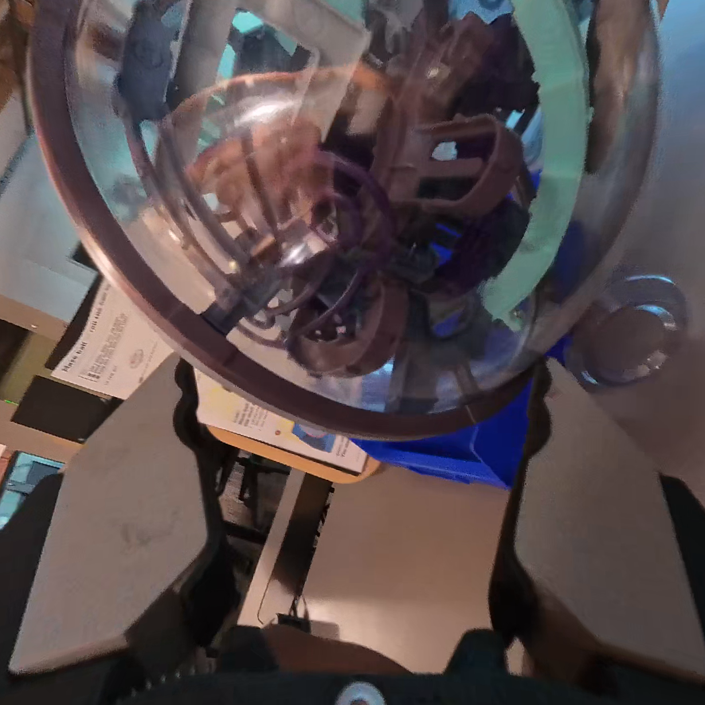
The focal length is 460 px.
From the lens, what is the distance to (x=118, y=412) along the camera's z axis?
103mm

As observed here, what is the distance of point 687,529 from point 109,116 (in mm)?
129

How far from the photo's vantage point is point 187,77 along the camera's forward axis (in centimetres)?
9.6

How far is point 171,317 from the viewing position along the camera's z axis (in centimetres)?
9.6

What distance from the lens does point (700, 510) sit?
7.5 cm

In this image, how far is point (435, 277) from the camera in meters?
0.11

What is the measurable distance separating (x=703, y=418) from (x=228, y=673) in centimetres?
38.2

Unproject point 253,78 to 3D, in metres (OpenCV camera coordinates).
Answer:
(-0.019, -0.053, 0.096)

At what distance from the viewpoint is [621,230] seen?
0.12 meters

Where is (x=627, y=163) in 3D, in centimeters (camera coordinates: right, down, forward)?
(6.5, -4.4, 11.0)

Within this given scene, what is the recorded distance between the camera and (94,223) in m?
0.09

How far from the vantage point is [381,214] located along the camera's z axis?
10.0 cm

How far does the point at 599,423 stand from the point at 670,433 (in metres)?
0.31

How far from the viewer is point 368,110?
97 mm

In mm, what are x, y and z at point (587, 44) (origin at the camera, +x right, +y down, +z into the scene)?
(51, -65, 104)
